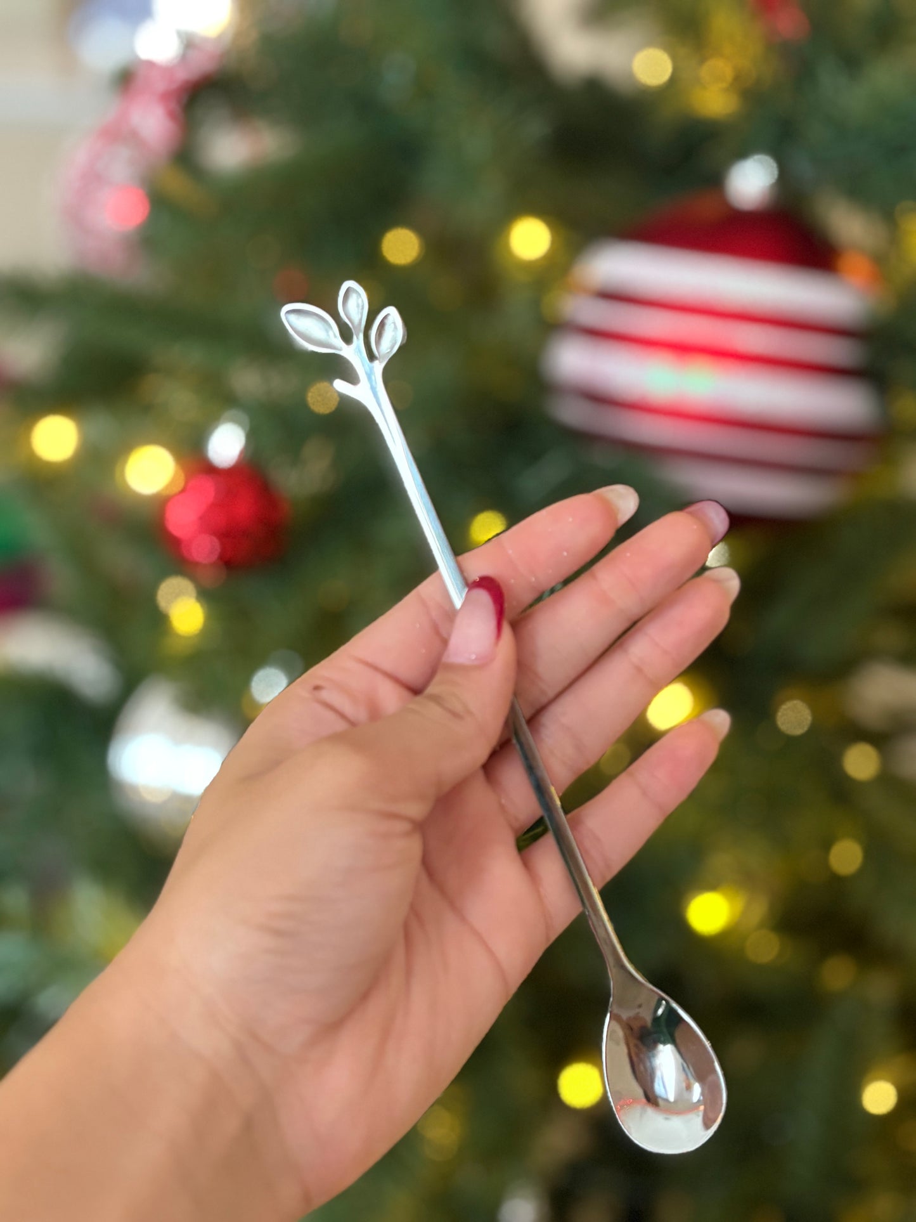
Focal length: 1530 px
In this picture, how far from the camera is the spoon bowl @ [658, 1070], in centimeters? 24.5 cm
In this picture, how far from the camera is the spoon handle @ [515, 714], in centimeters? 25.5 cm
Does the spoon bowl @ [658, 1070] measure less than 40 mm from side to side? yes
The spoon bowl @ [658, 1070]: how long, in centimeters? 3.3 cm
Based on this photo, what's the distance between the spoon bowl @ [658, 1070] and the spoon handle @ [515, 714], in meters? 0.061 m
